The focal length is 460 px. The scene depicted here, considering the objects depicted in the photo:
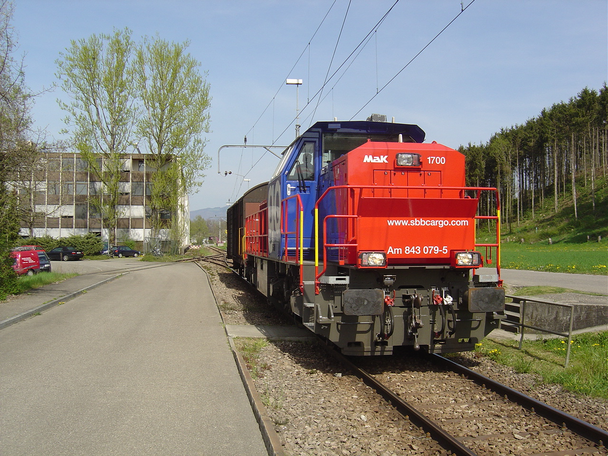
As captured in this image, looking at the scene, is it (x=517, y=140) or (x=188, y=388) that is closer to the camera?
(x=188, y=388)

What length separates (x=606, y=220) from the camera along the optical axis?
47438 mm

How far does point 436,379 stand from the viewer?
20.0 feet

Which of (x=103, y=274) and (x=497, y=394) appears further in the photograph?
(x=103, y=274)

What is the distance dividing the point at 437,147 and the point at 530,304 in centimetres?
388

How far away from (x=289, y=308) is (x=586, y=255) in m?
30.6

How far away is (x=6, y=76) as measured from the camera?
12836 millimetres

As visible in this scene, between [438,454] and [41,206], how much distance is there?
55.8m

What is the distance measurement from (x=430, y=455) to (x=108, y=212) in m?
44.8

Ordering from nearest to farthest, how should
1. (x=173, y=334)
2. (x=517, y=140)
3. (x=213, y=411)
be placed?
(x=213, y=411) → (x=173, y=334) → (x=517, y=140)

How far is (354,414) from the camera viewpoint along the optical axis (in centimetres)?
491

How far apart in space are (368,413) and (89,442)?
2765mm

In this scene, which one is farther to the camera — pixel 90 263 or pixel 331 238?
pixel 90 263

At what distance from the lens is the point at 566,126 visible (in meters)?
57.7

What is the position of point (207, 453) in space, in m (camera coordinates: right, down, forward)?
(-0.84, 1.96, 4.05)

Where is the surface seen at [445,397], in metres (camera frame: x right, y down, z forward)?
(1.66, 1.98, 5.43)

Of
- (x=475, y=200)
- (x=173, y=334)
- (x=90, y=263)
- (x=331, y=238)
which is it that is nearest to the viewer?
(x=475, y=200)

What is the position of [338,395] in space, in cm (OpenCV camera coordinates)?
(41, 201, 559)

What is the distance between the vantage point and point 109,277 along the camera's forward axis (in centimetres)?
2167

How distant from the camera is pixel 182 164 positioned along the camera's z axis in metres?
39.9

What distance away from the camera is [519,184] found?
212 ft

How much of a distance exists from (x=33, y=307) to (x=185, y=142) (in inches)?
1167

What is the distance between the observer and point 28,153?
42.0 ft
